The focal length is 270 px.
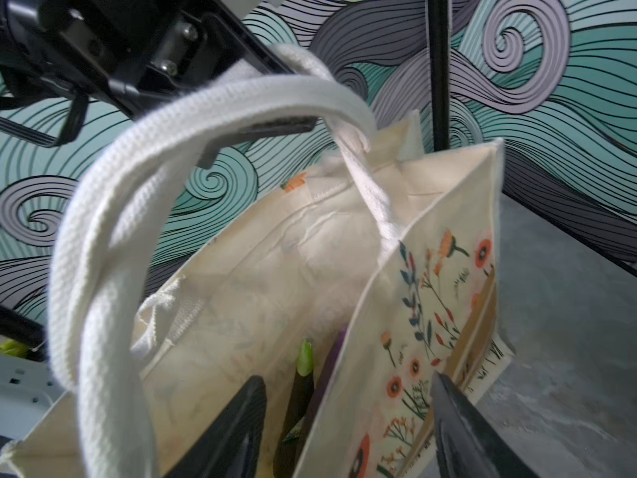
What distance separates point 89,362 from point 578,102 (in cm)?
58.0

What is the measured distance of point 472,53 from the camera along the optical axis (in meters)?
0.499

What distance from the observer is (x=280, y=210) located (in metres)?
0.234

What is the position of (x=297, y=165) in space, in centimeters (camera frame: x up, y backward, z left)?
(15.9, -62.5, 4.4)

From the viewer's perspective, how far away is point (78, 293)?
0.286 feet

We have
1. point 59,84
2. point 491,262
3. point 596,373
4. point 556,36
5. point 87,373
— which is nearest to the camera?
point 87,373

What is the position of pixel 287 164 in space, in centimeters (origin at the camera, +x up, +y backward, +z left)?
(15.9, -61.7, 6.6)

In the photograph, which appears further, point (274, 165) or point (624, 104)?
point (274, 165)

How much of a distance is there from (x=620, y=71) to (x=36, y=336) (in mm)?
1121

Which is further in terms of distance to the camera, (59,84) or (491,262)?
(491,262)

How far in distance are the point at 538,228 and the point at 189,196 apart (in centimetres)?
69.0

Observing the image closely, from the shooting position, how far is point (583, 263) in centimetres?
38.8

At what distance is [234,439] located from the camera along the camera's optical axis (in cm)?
7.1

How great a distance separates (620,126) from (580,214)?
148mm

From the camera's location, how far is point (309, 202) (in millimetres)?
235

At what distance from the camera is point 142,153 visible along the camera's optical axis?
8.3cm

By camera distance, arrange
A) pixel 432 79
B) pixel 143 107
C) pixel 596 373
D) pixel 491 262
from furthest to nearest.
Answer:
pixel 432 79 > pixel 596 373 > pixel 491 262 > pixel 143 107

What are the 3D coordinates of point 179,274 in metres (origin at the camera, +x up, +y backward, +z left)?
(-0.024, -0.205, 0.099)

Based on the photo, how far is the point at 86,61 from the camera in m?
0.125

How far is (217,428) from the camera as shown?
0.227ft

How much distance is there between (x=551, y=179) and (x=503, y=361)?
1.076 feet

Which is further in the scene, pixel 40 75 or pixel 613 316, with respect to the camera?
pixel 613 316

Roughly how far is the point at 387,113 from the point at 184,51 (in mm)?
566
